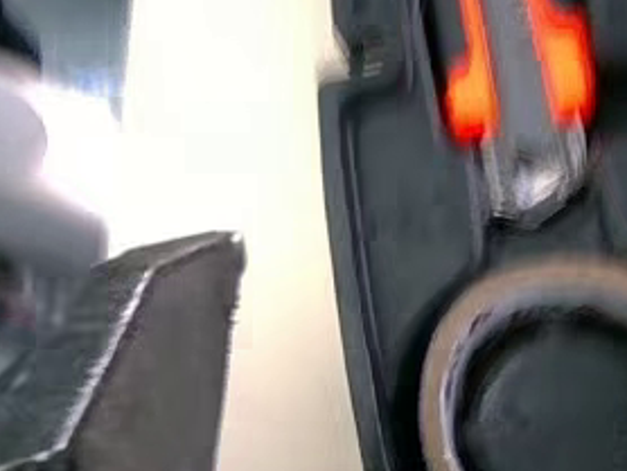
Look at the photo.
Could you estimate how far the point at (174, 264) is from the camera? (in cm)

8.5 centimeters

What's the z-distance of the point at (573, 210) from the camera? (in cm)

15.2 centimeters

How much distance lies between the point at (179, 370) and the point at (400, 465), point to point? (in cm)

6.6 centimeters

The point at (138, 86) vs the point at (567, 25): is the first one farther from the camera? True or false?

true

